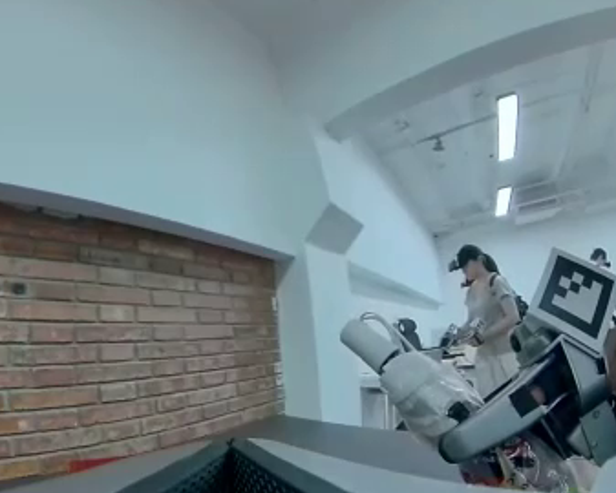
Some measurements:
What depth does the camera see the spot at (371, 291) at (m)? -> Roughly 2.498 m.
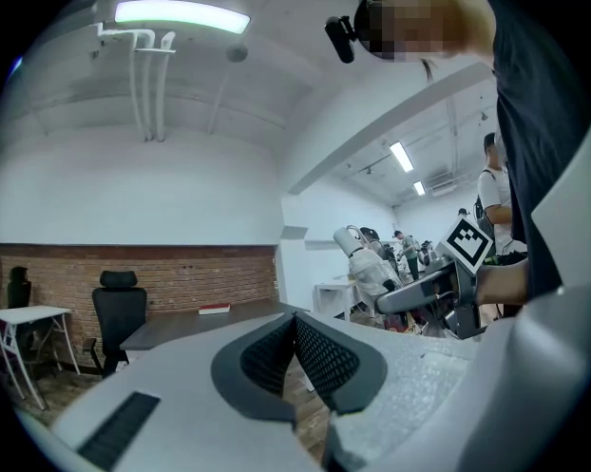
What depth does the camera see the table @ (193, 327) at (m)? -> Roughly 0.747 m.
